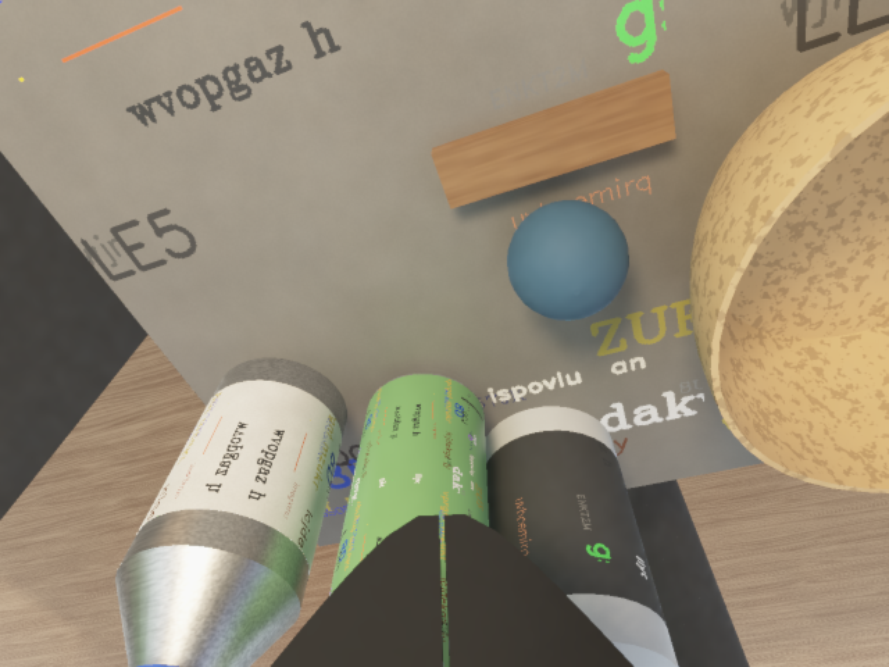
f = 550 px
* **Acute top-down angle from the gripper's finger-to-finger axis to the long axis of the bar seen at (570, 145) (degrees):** 18
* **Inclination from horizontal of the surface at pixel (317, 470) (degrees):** 90
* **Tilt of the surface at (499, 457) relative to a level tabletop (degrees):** 90
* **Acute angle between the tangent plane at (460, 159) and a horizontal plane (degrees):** 0
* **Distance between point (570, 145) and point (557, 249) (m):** 0.036
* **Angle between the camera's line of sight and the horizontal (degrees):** 54
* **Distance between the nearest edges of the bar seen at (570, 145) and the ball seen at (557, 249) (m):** 0.008
